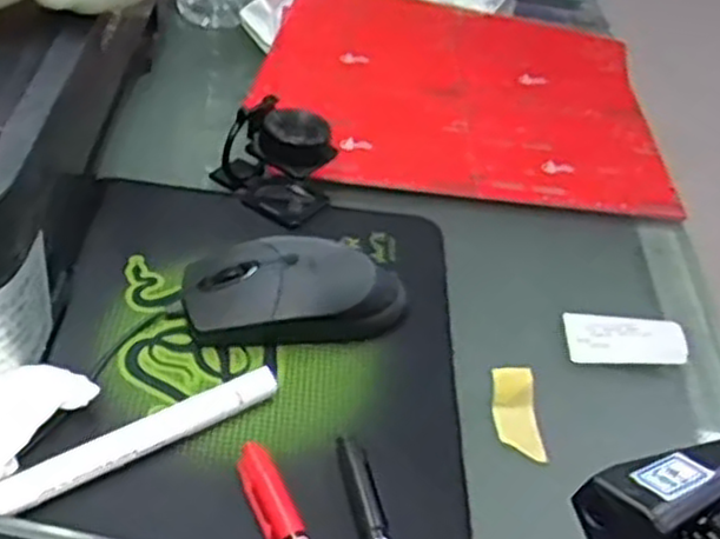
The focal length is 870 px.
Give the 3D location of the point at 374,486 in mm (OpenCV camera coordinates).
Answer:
(5, 91, 363)

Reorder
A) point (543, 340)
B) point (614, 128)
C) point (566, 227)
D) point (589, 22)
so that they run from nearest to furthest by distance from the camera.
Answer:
point (543, 340), point (566, 227), point (614, 128), point (589, 22)

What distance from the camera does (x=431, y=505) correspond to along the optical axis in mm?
368

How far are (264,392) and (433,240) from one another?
0.514ft

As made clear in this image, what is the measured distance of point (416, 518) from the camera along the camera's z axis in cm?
35.9

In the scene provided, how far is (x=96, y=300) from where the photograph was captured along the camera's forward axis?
0.426 m

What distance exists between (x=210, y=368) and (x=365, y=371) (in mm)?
74

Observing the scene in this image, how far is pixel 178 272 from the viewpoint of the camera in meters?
0.448

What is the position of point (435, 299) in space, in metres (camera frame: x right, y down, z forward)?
(0.039, 0.016, 0.466)

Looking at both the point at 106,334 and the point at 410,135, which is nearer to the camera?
the point at 106,334

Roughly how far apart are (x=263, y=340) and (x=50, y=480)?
125mm

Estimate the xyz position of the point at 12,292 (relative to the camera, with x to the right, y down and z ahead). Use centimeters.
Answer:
(-13.8, 0.9, 33.3)

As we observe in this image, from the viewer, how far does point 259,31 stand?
63.3 centimetres

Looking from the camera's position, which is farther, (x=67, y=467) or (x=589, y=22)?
(x=589, y=22)

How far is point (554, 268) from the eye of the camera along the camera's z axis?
503 millimetres

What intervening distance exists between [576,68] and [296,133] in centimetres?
29.8

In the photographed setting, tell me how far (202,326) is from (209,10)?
1.141 ft

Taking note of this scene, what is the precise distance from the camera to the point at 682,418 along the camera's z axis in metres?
0.436

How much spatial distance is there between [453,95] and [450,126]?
34 mm

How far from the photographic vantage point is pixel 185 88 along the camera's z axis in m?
0.714

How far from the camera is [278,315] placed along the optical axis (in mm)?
406

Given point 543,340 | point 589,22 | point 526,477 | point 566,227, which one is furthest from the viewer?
point 589,22
